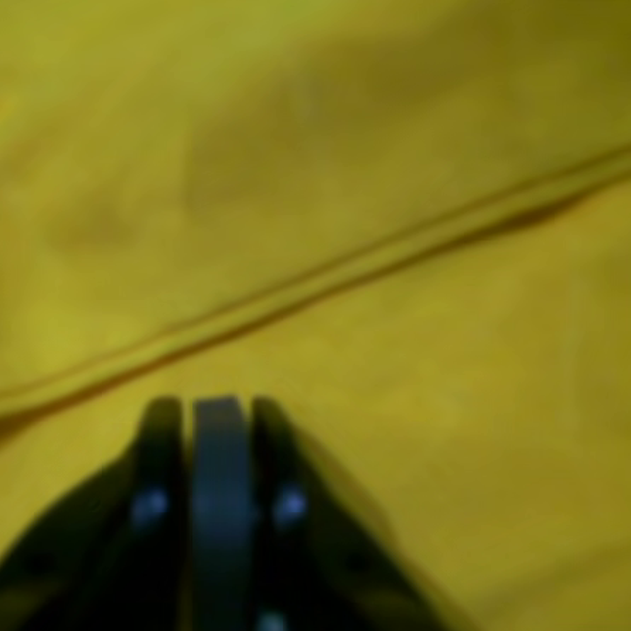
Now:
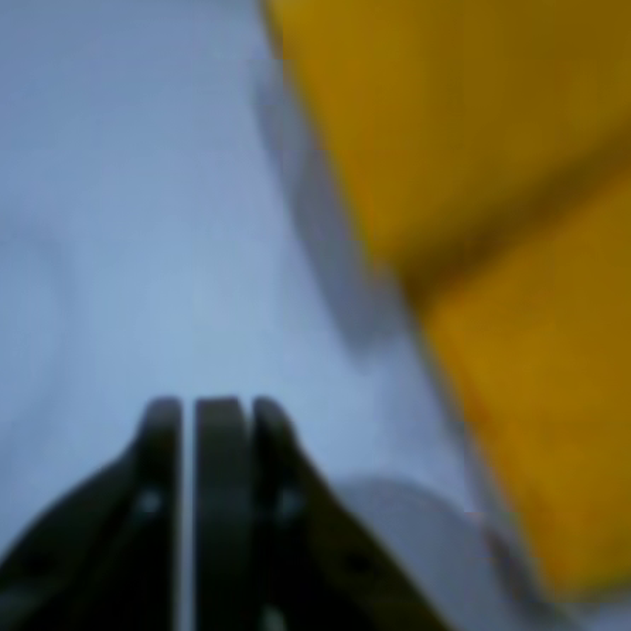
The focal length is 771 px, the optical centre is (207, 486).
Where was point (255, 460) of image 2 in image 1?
on the gripper
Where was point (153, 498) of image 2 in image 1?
on the gripper
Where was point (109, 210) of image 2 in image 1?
out of view
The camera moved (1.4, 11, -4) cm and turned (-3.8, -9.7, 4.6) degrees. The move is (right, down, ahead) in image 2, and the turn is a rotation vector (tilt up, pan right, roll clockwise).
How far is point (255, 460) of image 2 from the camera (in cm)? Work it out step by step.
Same point in image 1: it moves with the camera, so can't triangulate
Depth ≈ 10.6 cm
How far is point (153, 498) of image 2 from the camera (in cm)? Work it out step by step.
Same point in image 1: it moves with the camera, so can't triangulate
Depth ≈ 9.8 cm
